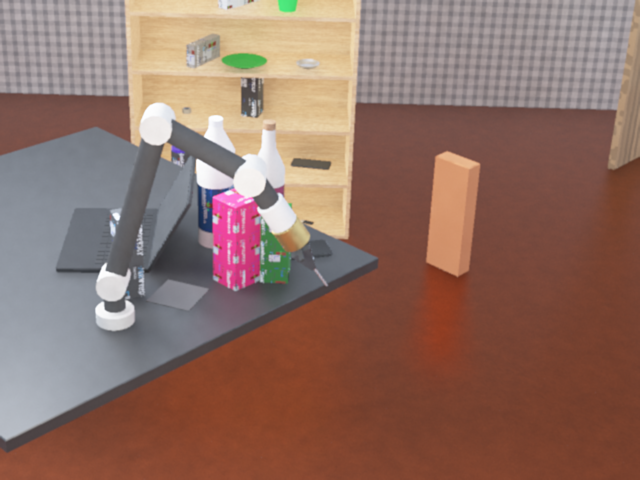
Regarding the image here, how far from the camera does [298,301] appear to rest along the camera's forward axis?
2.517 metres

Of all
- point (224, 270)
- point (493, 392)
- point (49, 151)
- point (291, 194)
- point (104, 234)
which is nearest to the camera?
point (224, 270)

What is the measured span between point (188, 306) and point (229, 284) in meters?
0.120

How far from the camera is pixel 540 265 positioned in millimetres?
4307

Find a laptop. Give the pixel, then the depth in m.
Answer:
(95, 229), 2.737 m

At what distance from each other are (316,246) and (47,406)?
0.823 metres

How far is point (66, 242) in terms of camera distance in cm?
267.3

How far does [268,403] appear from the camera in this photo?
3463mm

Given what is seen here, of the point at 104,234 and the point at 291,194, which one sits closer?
the point at 104,234

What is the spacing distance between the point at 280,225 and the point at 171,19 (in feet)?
7.404

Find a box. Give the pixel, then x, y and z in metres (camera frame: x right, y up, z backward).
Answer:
(236, 240), at (-0.180, -0.001, -2.465)

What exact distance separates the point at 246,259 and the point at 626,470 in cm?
140.1

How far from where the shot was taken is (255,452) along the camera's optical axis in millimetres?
3251

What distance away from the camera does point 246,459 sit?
322.1 centimetres

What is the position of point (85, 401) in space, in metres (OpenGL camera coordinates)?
(-0.440, -0.303, -2.142)

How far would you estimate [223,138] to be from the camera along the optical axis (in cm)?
259.9

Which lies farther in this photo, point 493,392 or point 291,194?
point 291,194

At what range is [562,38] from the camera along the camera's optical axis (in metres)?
5.641

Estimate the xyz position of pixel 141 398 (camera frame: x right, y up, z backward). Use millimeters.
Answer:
(-541, -480, -3462)
